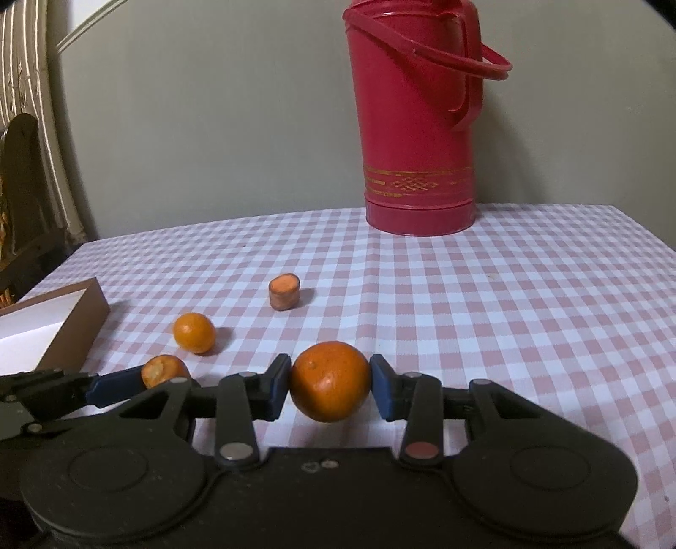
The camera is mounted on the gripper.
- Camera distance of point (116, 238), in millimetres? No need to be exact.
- 572 millimeters.
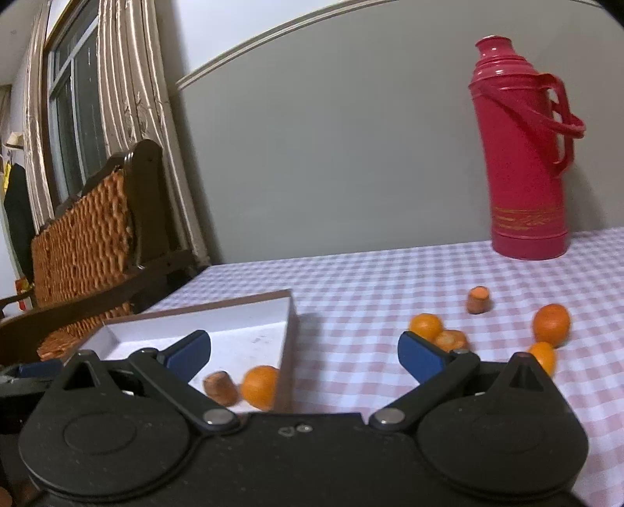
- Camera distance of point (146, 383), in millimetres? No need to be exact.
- 70 millimeters.
